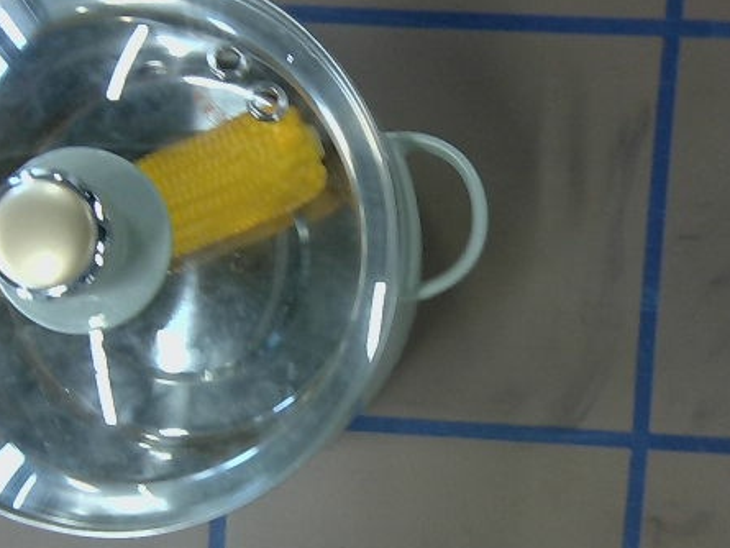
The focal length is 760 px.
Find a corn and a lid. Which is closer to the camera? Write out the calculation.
Corn: pixel (233, 179), depth ≈ 34.9 cm
Lid: pixel (102, 384), depth ≈ 39.6 cm
Compare the depths: 34.9 < 39.6
Closer to the camera: corn
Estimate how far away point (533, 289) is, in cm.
43.6
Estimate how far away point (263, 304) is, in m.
0.400
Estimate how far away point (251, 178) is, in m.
0.349
